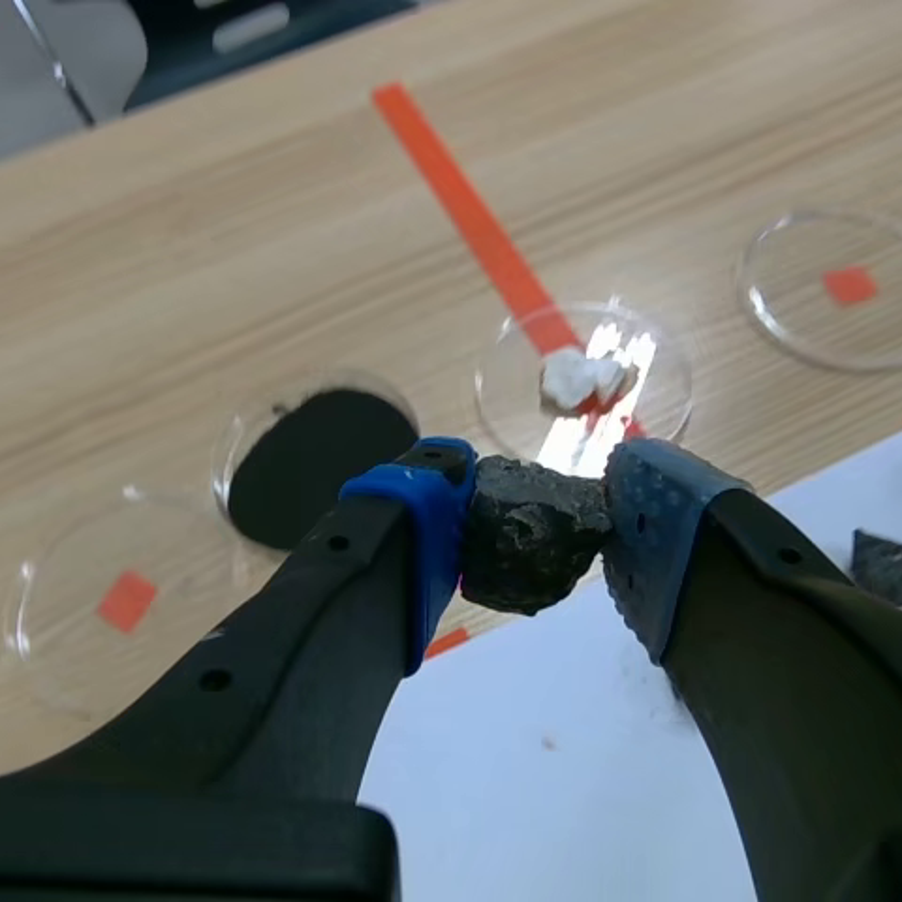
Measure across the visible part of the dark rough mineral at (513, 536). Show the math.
Physical size ≈ 2.2 cm
Edge pixels: (467, 527), (596, 553)
Size in pixels = sqrt((596 - 467)^2 + (553 - 527)^2) = 132 px
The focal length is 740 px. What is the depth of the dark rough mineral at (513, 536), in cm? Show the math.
Depth = focal length * physical size / size in pixels = 740 * 2.2 / 132 = 12.3 cm
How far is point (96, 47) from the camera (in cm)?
93.0
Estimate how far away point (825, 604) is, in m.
0.081
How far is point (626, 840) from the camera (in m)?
0.234
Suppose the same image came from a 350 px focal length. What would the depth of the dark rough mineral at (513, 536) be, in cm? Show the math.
Depth = focal length * physical size / size in pixels = 350 * 2.2 / 132 = 5.8 cm
